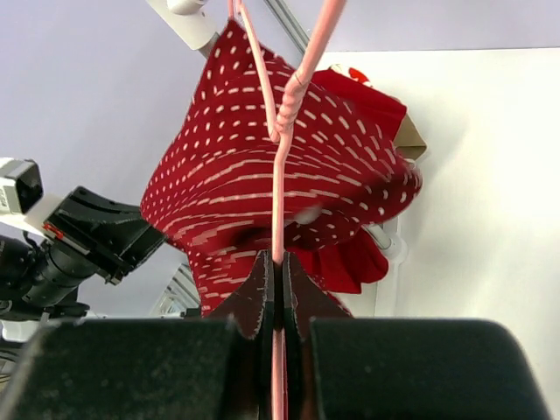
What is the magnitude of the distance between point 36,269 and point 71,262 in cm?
4.9

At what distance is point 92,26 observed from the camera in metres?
0.66

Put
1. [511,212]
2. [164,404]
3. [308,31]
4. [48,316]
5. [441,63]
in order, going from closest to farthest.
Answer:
[164,404] < [48,316] < [511,212] < [441,63] < [308,31]

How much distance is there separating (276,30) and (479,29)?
51.1 cm

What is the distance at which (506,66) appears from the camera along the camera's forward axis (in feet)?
2.17

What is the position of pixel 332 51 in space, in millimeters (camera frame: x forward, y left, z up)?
(990, -141, 472)

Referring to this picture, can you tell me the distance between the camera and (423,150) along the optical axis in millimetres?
658

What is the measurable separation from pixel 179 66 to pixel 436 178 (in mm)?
618

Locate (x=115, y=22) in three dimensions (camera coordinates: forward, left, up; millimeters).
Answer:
(683, 338, 386)

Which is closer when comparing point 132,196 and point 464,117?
point 464,117

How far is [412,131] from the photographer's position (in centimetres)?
65.1

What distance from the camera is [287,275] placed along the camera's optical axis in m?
0.11

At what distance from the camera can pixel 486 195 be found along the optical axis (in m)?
0.58

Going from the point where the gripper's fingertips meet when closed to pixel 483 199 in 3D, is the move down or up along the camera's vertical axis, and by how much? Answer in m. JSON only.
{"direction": "up", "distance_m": 0.043}

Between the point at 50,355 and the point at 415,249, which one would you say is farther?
the point at 415,249

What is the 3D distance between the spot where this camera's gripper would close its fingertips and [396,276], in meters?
0.50

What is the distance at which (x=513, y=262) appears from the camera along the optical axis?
519 millimetres

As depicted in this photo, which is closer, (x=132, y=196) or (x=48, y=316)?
(x=48, y=316)

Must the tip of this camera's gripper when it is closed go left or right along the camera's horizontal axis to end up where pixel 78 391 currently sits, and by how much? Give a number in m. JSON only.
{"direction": "left", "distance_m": 0.016}

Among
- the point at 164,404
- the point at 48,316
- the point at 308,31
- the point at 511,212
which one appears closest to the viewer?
the point at 164,404

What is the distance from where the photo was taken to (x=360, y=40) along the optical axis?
88.1cm

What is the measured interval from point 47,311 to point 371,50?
35.36 inches

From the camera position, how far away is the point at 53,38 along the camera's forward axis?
2.043ft

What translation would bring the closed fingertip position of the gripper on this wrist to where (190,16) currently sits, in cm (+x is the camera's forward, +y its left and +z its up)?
(8.6, 6.3, 15.6)

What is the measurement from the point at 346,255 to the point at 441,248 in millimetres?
173

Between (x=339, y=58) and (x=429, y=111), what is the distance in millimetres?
362

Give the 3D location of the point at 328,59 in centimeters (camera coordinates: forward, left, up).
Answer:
(98.4, -13.0, 44.3)
